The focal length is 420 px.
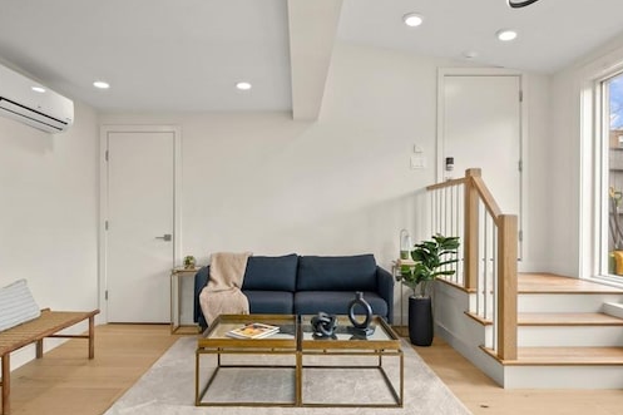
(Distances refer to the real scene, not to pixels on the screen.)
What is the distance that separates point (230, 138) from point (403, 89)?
1.97m

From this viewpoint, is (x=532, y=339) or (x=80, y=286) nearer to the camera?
(x=532, y=339)

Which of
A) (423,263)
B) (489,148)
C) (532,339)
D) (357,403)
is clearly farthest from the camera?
(489,148)

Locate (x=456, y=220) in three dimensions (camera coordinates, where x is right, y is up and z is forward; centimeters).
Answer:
(144, -13, 430)

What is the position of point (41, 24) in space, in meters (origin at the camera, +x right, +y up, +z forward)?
(-1.72, 1.17, 2.68)

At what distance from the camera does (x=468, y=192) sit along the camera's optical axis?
372 cm

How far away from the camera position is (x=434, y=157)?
4.69m

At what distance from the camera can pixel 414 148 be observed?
471cm

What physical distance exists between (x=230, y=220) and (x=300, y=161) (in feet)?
3.34

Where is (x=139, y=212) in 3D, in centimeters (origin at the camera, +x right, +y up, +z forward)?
(-192, -6, 465)

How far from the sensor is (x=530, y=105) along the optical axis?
4677mm

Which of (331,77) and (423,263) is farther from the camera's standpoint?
(331,77)

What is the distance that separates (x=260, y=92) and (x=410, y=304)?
2.45m

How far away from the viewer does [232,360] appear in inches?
132

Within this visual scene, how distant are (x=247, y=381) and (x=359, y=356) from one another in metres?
1.09

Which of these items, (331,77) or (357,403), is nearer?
(357,403)

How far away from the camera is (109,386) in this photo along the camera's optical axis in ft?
9.29

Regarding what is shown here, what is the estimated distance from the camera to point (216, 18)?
2.67m

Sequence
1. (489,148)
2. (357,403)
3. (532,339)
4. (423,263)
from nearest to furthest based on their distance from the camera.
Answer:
(357,403), (532,339), (423,263), (489,148)

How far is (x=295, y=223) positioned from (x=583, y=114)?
3020 millimetres

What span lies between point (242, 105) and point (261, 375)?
274 centimetres

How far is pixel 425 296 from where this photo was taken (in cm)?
419

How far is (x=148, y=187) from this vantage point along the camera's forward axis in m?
4.66
